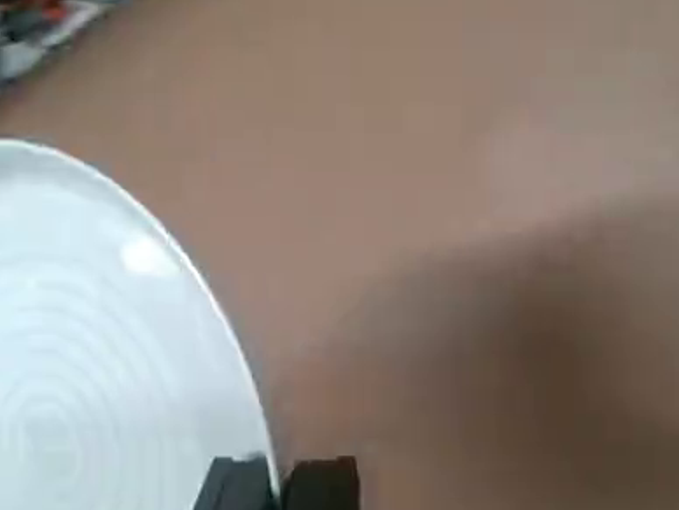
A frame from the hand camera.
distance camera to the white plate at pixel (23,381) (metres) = 0.19
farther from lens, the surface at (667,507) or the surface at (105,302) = surface at (667,507)
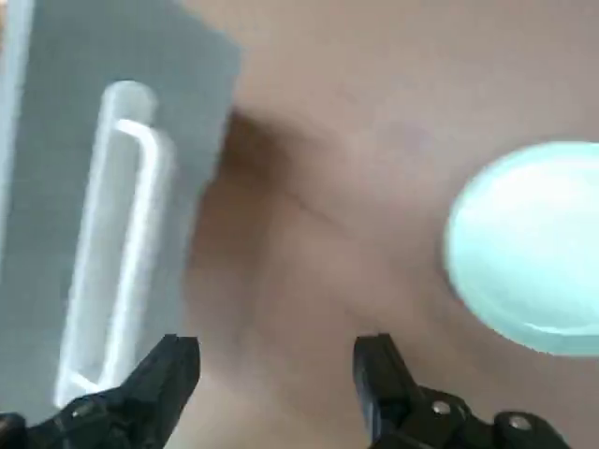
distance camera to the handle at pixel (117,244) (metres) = 0.22
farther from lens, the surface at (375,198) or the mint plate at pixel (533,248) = surface at (375,198)
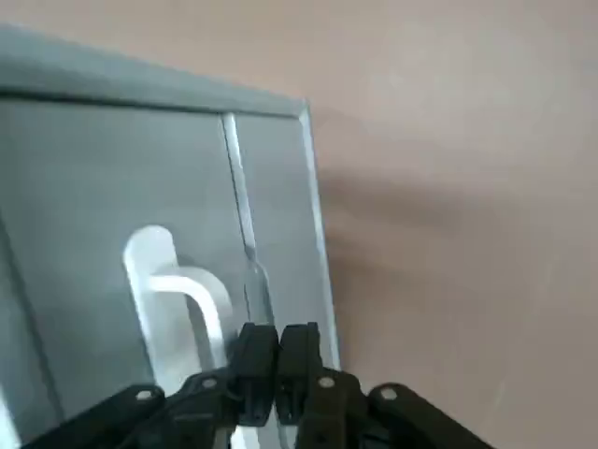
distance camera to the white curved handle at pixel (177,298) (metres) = 0.17
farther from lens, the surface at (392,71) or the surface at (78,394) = surface at (392,71)
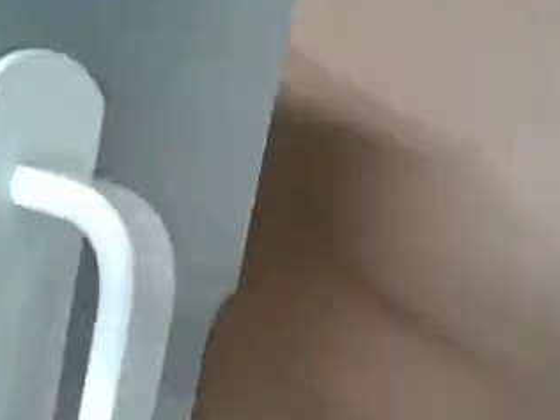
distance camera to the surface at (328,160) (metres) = 0.38
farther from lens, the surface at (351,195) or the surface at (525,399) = surface at (351,195)
